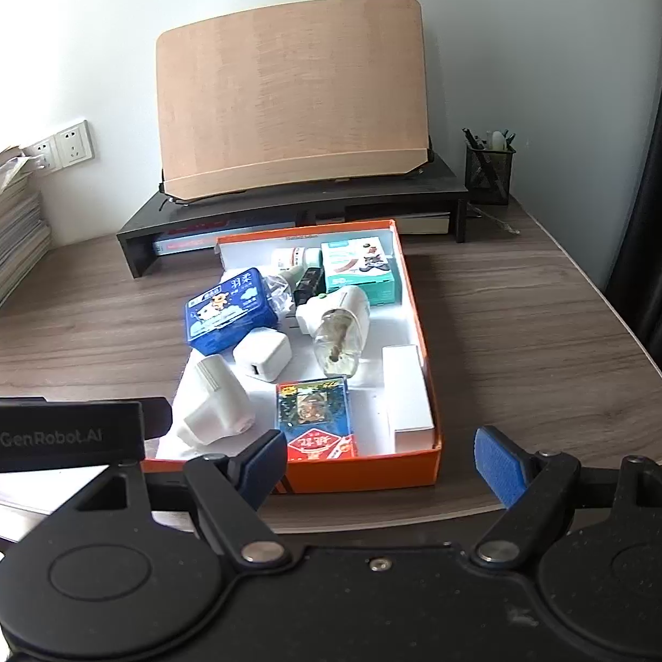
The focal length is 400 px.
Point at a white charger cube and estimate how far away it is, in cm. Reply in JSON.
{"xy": [262, 353], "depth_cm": 34.1}
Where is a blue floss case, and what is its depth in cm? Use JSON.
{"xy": [220, 316], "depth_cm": 36.0}
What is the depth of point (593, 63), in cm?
54.4
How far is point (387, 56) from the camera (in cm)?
45.4
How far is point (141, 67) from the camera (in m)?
0.48
